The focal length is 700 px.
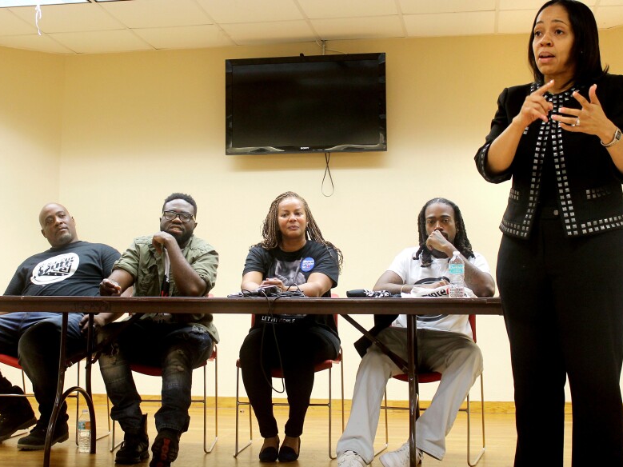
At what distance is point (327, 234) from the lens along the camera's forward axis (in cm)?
511

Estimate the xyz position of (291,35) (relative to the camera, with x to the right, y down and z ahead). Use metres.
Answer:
(-0.15, -1.44, 5.08)

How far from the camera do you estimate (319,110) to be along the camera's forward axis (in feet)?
16.7

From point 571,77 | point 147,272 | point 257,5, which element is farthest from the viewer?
point 257,5

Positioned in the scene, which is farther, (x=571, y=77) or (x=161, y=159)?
(x=161, y=159)

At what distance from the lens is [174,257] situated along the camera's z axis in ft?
10.1

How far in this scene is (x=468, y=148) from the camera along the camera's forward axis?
500 centimetres

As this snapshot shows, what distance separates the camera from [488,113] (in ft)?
16.4

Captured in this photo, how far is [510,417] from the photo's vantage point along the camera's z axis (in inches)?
179

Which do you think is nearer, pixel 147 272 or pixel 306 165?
pixel 147 272

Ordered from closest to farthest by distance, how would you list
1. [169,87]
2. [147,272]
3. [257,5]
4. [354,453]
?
[354,453] < [147,272] < [257,5] < [169,87]

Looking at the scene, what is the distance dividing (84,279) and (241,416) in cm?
159

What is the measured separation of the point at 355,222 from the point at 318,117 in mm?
812

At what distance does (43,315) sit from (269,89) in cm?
245

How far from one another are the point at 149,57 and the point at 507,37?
8.82 feet

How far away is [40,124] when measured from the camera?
539cm

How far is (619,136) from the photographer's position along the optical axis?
1.43m

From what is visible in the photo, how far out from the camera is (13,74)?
529cm

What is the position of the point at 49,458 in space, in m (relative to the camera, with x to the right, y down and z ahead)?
(-1.07, 0.92, 2.85)

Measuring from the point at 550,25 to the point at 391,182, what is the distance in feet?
11.5

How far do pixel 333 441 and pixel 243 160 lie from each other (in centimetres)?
236

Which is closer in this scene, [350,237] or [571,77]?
[571,77]

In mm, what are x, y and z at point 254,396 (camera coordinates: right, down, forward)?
(-246, 705, 3025)
